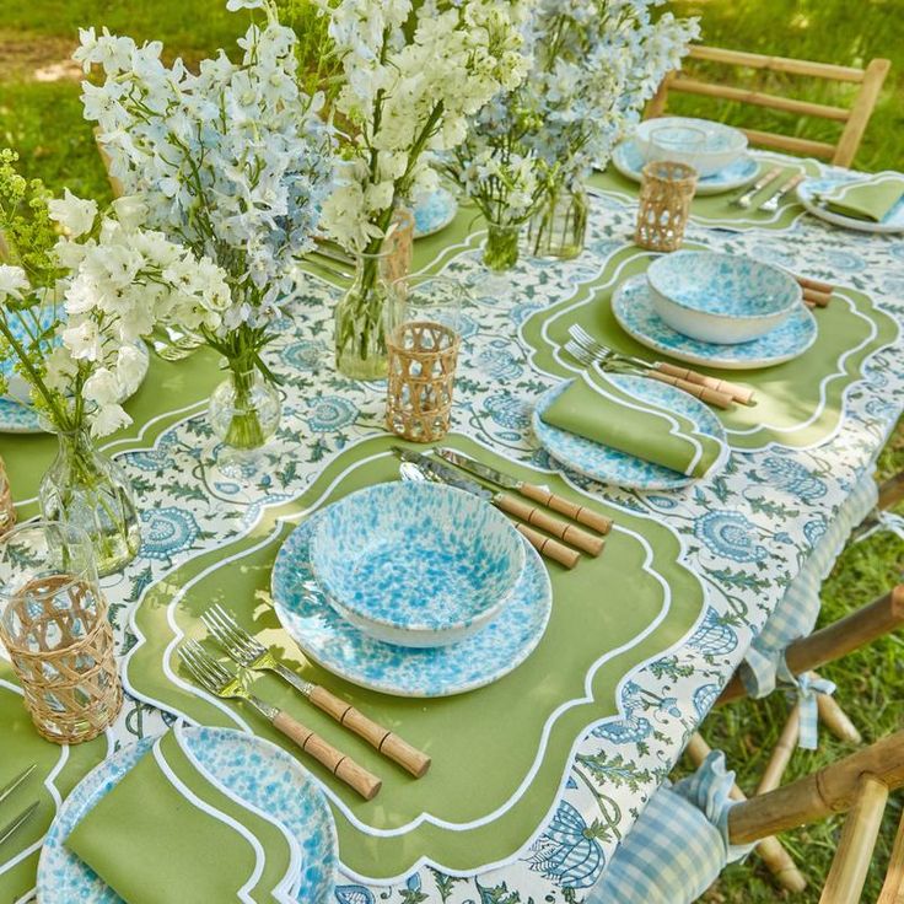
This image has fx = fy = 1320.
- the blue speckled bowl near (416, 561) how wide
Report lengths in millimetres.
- 196 millimetres.
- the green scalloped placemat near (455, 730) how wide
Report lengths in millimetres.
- 469 millimetres.
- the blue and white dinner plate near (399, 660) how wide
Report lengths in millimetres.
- 228 millimetres.
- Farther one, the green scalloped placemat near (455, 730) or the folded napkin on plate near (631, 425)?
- The folded napkin on plate.
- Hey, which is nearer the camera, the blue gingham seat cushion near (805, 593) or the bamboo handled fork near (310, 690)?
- The bamboo handled fork.
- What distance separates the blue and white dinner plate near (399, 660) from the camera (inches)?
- 45.3 inches.
